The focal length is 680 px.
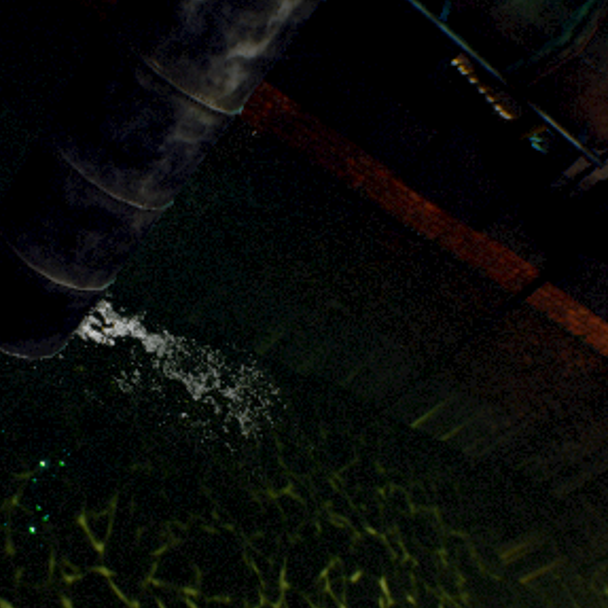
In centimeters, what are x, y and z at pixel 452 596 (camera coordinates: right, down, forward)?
(240, 501, 1192)

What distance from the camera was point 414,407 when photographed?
42.0ft

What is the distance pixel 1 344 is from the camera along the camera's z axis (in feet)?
9.86

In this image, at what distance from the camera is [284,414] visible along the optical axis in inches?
443

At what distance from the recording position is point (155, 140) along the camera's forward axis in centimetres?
256

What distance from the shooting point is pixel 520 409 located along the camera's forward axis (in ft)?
44.1

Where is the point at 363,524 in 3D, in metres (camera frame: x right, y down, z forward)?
(0.88, 3.66, 11.32)

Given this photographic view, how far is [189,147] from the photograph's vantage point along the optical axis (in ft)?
8.74

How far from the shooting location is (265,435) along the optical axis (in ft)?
35.1

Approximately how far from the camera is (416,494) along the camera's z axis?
500 inches

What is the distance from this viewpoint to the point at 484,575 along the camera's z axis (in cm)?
1292

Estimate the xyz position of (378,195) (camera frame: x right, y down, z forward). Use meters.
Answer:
(0.90, -1.43, 9.69)
